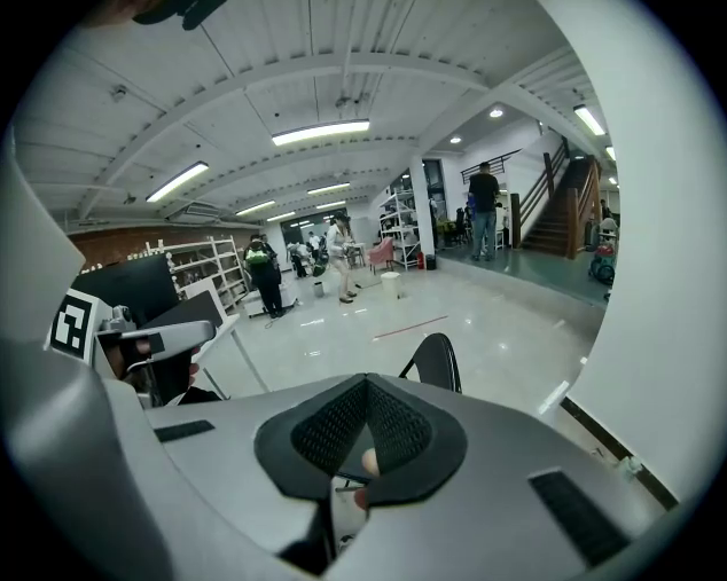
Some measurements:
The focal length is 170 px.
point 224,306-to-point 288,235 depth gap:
156 cm
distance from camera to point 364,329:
210 cm
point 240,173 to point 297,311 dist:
295 cm
